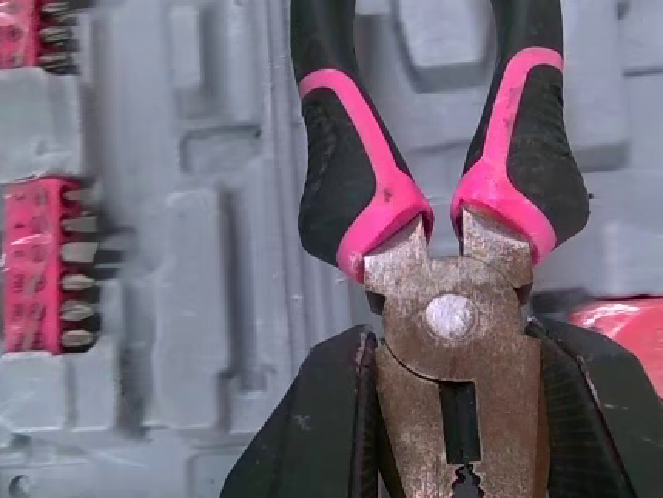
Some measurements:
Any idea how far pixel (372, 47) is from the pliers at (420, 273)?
About 101 mm
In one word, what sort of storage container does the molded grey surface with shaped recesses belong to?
Toolbox
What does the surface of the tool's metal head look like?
Brownish, rusty and speckled
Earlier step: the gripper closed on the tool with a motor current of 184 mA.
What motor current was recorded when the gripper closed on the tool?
The recorded motor current was 184 mA.
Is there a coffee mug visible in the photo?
No, there isn't.
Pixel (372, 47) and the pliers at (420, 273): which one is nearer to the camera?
The pliers at (420, 273)
